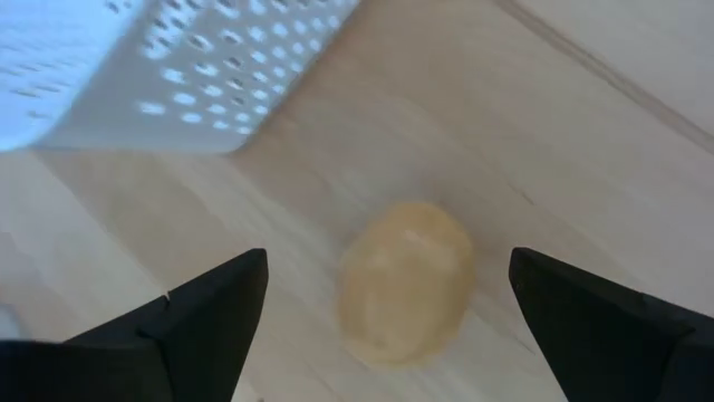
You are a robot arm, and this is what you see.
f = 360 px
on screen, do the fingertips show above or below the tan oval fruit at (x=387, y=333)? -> Above.
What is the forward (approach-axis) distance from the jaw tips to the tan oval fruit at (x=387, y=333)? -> 2 centimeters.
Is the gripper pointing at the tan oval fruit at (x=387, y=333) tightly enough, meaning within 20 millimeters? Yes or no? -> No.
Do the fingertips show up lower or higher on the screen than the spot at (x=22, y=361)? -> Higher.
